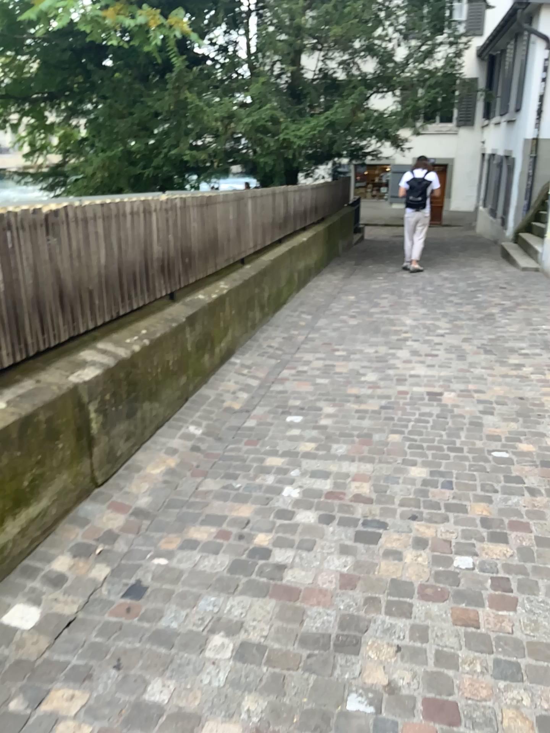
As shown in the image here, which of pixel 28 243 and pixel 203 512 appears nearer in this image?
pixel 28 243

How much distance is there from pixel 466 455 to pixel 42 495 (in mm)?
2061

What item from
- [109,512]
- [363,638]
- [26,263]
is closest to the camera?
[363,638]

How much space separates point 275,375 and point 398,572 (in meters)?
2.49

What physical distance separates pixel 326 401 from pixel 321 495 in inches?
50.1

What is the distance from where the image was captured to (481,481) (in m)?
2.89

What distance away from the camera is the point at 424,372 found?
4.59 m

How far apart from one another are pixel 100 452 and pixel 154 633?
1061 millimetres

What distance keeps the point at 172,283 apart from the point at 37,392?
176 centimetres

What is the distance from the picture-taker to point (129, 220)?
3287mm

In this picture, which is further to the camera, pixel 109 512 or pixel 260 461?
pixel 260 461

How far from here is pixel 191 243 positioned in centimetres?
439

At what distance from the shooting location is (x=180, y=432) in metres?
3.56

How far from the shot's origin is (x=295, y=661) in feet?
6.01

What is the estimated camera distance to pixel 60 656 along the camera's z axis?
6.13 ft

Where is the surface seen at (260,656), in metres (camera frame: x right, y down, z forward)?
(-0.04, 0.91, 1.86)

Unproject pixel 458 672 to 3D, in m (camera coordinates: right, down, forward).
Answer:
(0.54, 0.92, 1.78)

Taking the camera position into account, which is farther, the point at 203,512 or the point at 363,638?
the point at 203,512

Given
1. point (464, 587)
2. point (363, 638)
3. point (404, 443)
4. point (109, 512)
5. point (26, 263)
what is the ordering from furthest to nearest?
point (404, 443), point (109, 512), point (26, 263), point (464, 587), point (363, 638)

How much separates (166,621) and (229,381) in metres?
2.55

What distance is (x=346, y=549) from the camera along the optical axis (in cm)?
239

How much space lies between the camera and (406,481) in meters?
2.92

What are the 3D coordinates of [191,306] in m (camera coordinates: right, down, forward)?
(-0.55, -0.35, 4.14)
